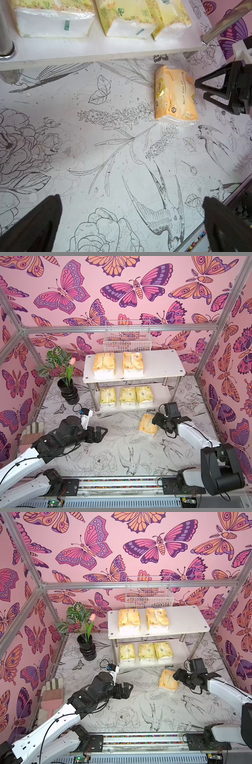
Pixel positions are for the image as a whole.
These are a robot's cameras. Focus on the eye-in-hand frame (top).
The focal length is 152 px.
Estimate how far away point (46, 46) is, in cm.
20.8
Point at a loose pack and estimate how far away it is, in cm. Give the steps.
Pixel: (175, 98)
Opposite edges: (176, 69), (176, 124)
Apparent size = 124 - 69 = 55 px
Physical size: about 12.8 cm
Distance from the camera = focal length * physical size / apparent size = 152 * 12.8 / 55 = 35.4 cm
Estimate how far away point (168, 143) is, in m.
0.348
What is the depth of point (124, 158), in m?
0.287
